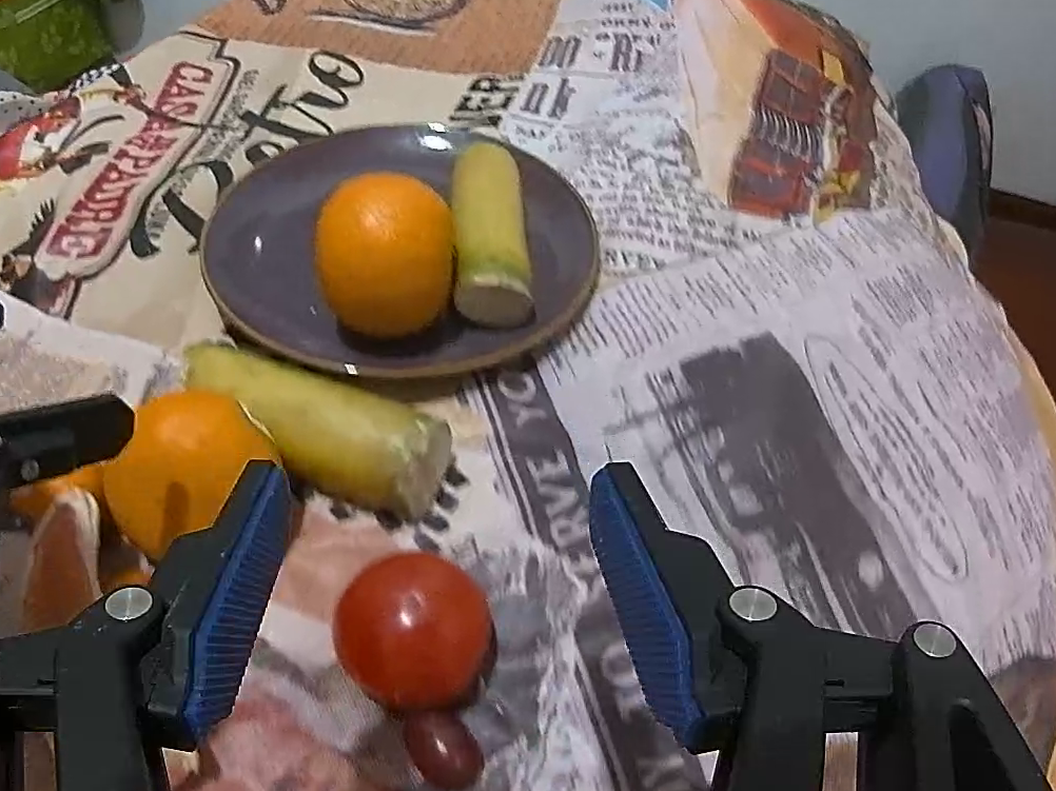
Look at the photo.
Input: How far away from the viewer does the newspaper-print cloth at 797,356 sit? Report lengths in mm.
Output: 264 millimeters
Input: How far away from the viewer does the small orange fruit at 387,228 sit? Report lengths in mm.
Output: 244 millimeters
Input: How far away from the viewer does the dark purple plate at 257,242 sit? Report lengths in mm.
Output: 322 millimeters
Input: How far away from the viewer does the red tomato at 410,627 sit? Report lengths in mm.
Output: 168 millimeters
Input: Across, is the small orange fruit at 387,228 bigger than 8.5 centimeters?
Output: no
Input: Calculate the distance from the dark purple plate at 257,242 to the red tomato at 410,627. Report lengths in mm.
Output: 215 millimeters
